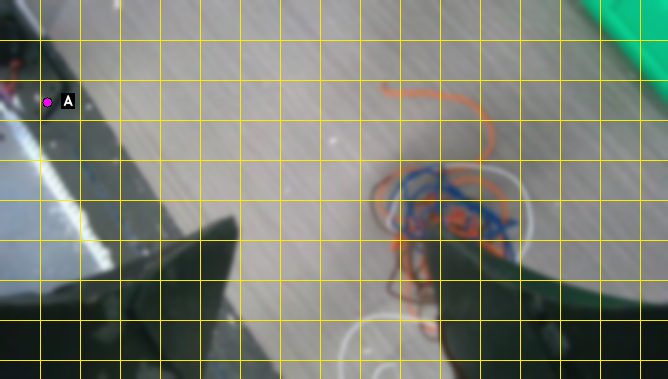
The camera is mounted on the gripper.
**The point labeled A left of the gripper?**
Yes.

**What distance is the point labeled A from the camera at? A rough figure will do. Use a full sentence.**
The camera sees the point labeled A at a depth of 388 mm.

